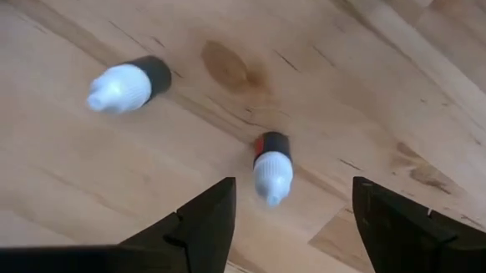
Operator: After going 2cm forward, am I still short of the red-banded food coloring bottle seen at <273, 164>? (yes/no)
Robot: no
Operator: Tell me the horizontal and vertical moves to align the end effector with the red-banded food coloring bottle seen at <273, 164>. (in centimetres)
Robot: 0.9 left, 0.5 up
